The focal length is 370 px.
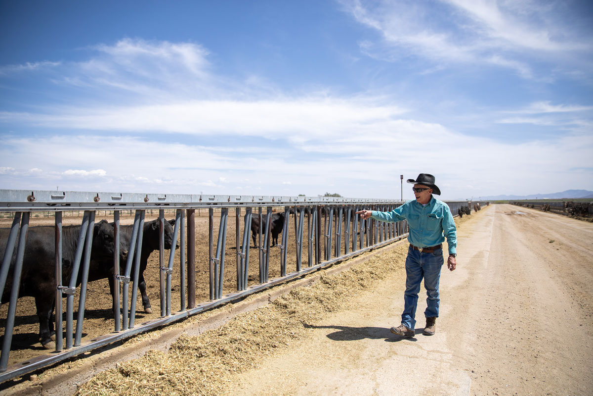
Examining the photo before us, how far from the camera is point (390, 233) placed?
14805 millimetres

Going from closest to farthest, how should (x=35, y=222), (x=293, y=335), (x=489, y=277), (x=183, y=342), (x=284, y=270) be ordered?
1. (x=183, y=342)
2. (x=293, y=335)
3. (x=284, y=270)
4. (x=489, y=277)
5. (x=35, y=222)

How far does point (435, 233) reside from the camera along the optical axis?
5035mm

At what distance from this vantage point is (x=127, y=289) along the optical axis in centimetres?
411

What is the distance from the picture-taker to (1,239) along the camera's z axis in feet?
13.6

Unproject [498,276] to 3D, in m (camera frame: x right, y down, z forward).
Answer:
(4.84, 1.87, 8.97)

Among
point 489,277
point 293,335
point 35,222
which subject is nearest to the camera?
point 293,335

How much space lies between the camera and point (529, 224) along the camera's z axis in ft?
93.5

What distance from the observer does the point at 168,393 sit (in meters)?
3.36

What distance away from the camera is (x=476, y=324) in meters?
5.49

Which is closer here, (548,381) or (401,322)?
(548,381)

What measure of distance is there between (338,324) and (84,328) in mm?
3599

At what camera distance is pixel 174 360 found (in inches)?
154

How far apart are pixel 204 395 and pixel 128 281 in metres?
1.47

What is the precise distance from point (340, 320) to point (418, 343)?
1.31 meters

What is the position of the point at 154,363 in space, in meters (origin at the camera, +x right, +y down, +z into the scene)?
(-1.41, 1.64, 3.74)

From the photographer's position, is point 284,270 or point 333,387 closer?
point 333,387

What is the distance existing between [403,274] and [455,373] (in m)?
5.42

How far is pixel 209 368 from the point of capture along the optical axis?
3895mm

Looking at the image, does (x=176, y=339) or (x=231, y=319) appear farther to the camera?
(x=231, y=319)

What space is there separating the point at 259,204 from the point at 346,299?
2.36 metres

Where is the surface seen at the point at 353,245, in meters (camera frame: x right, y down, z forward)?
(1.60, 1.35, 10.62)

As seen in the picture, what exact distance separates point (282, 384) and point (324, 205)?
569cm
